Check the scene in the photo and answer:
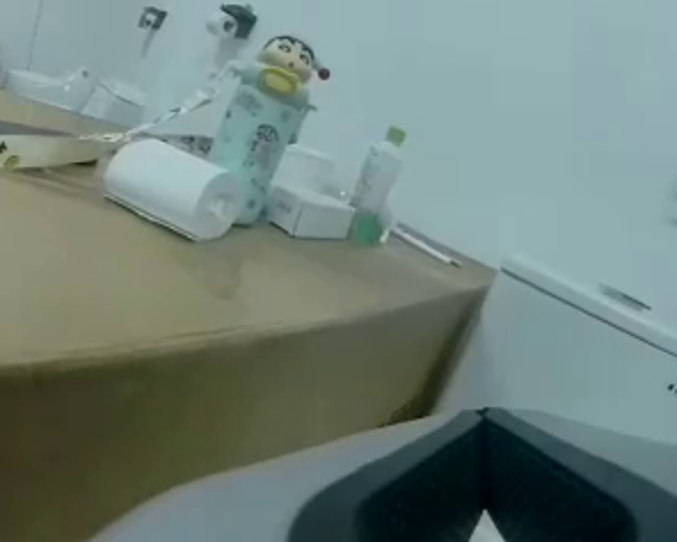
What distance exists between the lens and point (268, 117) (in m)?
0.362

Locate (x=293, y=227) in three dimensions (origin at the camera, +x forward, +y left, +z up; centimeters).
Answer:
(45.2, 5.7, 5.4)

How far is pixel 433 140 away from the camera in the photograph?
785 mm

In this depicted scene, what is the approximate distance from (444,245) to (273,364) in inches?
24.71

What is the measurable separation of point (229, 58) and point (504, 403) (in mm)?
1594

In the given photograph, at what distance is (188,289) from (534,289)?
0.410 metres

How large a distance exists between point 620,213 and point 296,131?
24.24 inches

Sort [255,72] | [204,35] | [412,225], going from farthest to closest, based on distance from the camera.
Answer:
[204,35] > [412,225] > [255,72]

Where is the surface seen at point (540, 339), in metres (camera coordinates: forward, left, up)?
(0.419, -0.273, -0.103)

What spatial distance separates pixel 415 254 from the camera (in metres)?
0.618

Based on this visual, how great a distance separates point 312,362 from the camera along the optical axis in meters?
0.250

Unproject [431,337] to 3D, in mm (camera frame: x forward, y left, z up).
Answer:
(445, -118, -90)

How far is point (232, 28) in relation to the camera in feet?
4.285

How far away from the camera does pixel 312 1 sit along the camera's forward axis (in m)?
1.094

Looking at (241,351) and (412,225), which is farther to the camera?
(412,225)

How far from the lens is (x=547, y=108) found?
606mm

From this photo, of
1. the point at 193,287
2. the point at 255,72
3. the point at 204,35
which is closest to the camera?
the point at 193,287

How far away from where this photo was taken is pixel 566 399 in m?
0.395

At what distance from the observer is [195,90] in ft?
5.000

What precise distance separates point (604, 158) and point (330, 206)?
56.0 centimetres

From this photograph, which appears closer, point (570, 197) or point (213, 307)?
point (213, 307)

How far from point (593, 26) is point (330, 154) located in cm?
77.3

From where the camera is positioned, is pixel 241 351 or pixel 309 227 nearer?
pixel 241 351
